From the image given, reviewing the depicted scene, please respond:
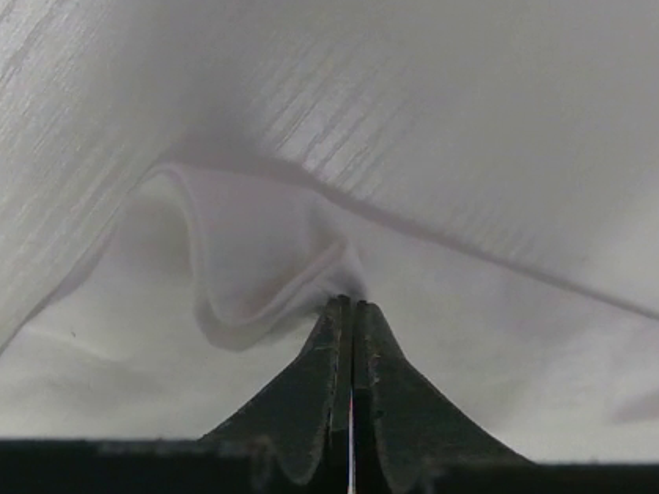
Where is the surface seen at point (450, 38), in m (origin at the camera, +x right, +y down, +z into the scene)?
(0.026, -0.044, 0.143)

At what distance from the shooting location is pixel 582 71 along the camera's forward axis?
154 millimetres

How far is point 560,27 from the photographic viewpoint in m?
0.148

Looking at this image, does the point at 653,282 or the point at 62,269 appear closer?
the point at 62,269

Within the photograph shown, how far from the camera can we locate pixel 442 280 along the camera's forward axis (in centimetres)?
16.9

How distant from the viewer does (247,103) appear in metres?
0.138

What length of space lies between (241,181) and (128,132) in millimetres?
25

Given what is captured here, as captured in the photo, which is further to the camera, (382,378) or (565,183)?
(565,183)

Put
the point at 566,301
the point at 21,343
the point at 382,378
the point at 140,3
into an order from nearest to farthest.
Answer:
1. the point at 382,378
2. the point at 140,3
3. the point at 21,343
4. the point at 566,301

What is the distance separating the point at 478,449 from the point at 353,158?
0.282ft

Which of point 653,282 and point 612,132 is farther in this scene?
point 653,282

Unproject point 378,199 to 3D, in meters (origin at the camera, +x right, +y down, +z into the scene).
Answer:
(0.011, -0.011, 0.155)

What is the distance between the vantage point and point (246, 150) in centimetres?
14.2

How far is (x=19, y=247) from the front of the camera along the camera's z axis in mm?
139

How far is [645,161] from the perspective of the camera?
0.170 metres

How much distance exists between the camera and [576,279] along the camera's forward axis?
180mm

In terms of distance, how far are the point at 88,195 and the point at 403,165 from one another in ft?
0.220

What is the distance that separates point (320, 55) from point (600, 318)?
110mm

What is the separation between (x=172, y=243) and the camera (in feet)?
0.482

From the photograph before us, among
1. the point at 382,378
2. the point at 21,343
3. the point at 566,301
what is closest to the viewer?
the point at 382,378

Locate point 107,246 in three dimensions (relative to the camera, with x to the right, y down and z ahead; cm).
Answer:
(-4.6, 0.0, 14.3)

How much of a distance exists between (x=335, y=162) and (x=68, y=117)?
54 millimetres
